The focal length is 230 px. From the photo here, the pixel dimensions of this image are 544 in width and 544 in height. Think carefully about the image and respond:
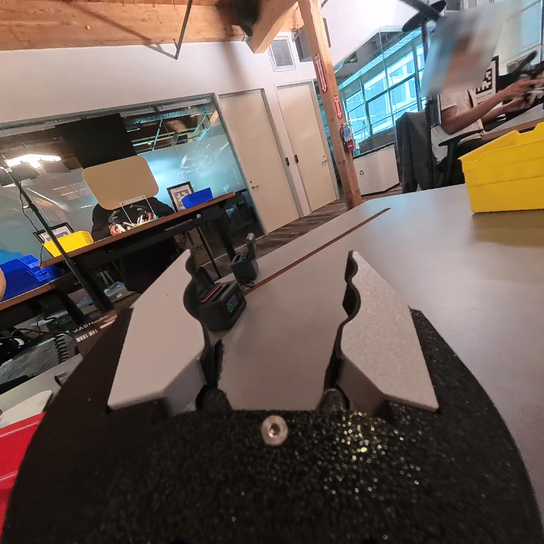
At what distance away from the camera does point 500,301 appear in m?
0.219

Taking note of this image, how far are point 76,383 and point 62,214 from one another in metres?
3.973

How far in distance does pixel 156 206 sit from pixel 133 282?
28.77 inches

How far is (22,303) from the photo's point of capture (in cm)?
121.3

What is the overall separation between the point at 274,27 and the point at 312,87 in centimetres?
143.7

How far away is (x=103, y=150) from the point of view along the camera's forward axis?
1.238 metres

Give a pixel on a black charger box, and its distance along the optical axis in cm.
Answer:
[222, 306], 33.3 cm

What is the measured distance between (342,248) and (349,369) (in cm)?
45.3

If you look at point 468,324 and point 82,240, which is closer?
point 468,324

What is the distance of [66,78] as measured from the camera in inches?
107.11

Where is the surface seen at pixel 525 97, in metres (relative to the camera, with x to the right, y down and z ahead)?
(1.577, -1.083, 1.420)

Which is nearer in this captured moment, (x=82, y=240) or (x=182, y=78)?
(x=82, y=240)

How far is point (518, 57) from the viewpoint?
431.3 centimetres

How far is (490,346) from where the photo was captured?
0.182 m

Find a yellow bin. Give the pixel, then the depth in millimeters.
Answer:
(506, 176), 355 millimeters

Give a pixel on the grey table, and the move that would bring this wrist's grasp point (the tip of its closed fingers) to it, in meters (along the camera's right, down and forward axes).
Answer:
[441,265], offset (0.229, 0.006, 0.157)

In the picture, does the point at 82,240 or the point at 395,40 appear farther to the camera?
the point at 395,40

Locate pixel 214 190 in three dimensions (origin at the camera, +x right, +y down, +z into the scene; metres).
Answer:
(-0.975, -1.396, 3.899)

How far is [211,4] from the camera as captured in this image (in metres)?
3.347

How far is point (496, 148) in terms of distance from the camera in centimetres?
44.1
